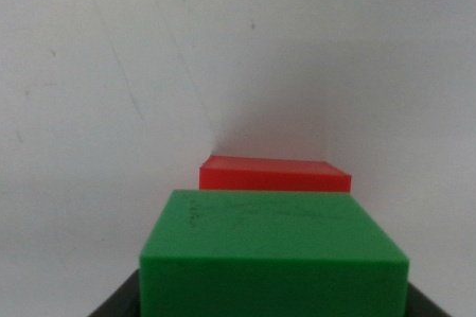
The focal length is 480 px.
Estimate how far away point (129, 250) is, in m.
0.21
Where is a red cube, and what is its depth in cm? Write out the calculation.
Pixel: (275, 174)
Edges: (200, 171), (350, 176)
Size in pixels = sqrt((350 - 200)^2 + (176 - 171)^2) = 150 px
Physical size: about 5.8 cm
Distance from the camera = focal length * physical size / size in pixels = 480 * 5.8 / 150 = 18.6 cm
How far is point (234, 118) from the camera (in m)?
0.20
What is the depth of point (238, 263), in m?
0.09
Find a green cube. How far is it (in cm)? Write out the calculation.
Pixel: (274, 281)
Edges: (140, 283), (406, 283)
Size in pixels = 406 - 140 = 266 px
Physical size: about 5.3 cm
Distance from the camera = focal length * physical size / size in pixels = 480 * 5.3 / 266 = 9.6 cm
